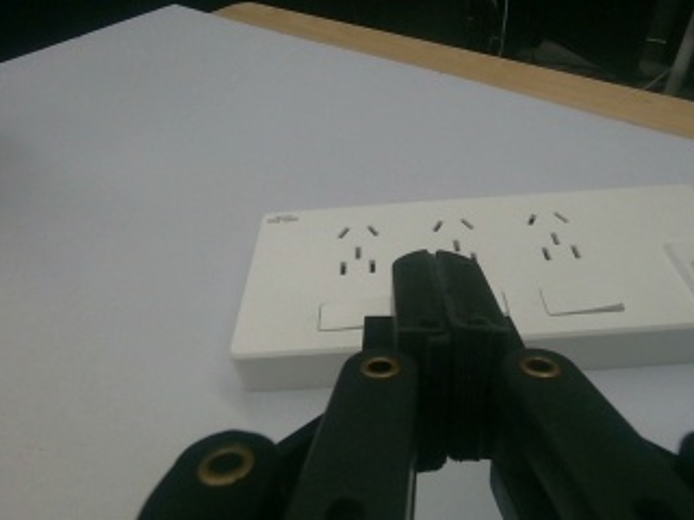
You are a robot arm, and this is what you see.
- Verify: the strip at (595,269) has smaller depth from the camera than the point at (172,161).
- yes
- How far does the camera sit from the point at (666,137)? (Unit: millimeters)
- about 299 millimeters
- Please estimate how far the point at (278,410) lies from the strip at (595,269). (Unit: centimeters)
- about 14.2 centimeters
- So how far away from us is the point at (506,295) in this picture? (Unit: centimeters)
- about 18.6 centimeters
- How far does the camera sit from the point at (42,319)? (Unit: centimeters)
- about 23.9 centimeters
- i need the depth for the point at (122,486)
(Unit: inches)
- about 6.9 inches
